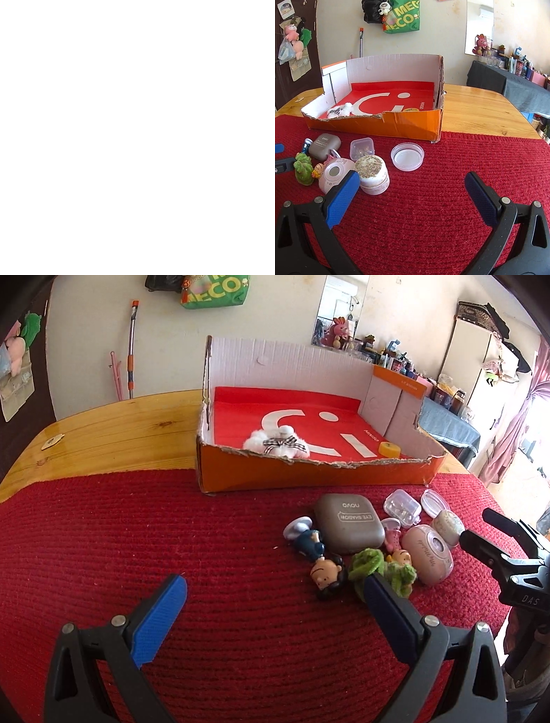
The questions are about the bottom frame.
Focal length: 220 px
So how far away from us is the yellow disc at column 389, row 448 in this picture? 23.7cm
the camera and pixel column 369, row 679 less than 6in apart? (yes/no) yes
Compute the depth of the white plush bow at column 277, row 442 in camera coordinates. 19.0cm
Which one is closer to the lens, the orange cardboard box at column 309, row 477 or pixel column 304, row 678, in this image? pixel column 304, row 678
